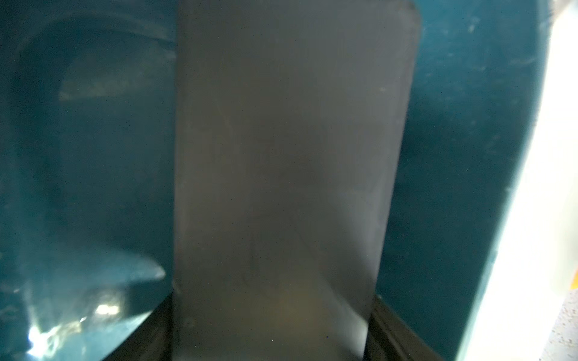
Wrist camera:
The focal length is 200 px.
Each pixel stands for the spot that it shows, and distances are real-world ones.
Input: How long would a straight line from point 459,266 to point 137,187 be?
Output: approx. 111 mm
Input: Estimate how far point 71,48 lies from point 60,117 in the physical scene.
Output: approx. 20 mm
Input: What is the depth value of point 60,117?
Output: approx. 63 mm
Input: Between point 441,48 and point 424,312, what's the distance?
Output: approx. 82 mm
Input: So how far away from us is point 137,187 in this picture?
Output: approx. 74 mm
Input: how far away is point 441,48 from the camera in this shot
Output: approx. 61 mm
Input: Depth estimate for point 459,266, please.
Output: approx. 63 mm
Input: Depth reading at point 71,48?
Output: approx. 61 mm
